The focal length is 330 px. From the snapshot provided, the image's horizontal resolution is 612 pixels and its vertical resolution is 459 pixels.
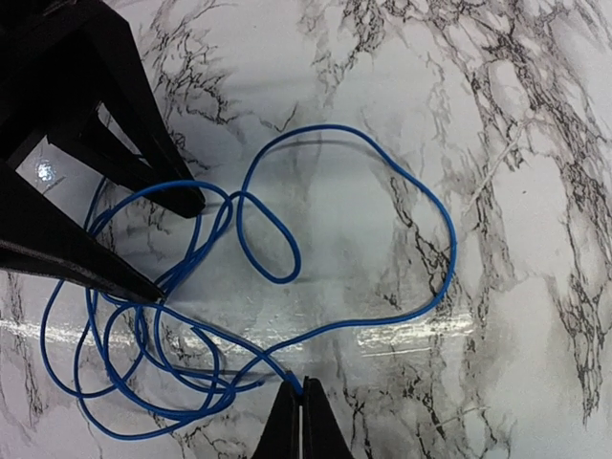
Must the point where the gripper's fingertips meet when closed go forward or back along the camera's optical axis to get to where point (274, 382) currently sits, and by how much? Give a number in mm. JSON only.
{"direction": "forward", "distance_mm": 18}

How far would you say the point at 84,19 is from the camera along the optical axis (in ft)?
0.24

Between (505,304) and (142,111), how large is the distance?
0.15 meters

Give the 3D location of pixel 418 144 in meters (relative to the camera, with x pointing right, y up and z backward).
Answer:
(0.051, 0.035, -0.130)

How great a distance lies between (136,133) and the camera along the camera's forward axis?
0.10 m

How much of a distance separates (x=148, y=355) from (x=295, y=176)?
3.70 inches

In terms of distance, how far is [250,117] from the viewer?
0.14 meters

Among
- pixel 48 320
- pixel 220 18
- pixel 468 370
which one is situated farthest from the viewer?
pixel 220 18

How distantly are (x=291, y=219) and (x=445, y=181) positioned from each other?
6.5 centimetres

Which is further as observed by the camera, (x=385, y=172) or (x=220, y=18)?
(x=220, y=18)

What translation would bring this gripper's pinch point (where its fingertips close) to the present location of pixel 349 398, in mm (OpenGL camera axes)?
(17, -10, -13)

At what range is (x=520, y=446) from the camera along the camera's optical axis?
0.09m

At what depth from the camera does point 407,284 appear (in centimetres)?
11.6

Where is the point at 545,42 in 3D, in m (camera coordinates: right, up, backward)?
(0.152, 0.114, -0.141)

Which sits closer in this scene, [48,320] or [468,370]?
[468,370]

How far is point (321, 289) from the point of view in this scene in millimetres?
119

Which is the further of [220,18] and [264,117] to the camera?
[220,18]

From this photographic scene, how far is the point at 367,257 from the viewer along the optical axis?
0.394ft

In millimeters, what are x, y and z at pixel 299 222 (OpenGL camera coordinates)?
(1, 2, -126)

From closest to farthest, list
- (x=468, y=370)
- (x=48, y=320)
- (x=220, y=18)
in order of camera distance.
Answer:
(x=468, y=370)
(x=48, y=320)
(x=220, y=18)

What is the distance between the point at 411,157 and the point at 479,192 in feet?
0.11

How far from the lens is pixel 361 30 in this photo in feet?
0.49

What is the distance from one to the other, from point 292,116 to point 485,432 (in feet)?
0.51

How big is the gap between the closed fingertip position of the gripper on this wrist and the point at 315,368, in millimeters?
18

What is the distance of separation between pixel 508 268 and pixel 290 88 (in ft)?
0.40

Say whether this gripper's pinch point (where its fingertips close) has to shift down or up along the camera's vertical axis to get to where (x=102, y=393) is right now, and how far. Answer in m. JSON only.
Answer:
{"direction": "down", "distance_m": 0.021}

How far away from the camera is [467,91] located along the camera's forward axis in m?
0.14
